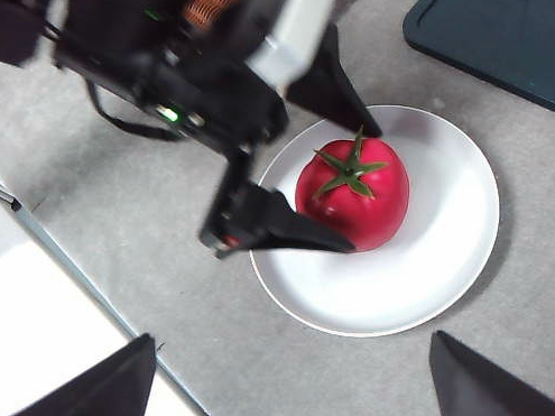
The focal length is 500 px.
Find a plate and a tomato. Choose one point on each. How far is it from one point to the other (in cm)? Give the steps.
Plate: at (440, 264), depth ≈ 35.1 cm
Tomato: at (352, 196), depth ≈ 32.4 cm
Gap in the image plane ≈ 7.8 cm
Depth gap = 35.1 − 32.4 = 2.7 cm
Straight-line distance = √(gap in the image plane² + depth gap²) = √(7.8² + 2.7²) = 8.3 cm
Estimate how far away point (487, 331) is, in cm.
32.8
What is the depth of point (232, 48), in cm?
23.1
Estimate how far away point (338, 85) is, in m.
0.317
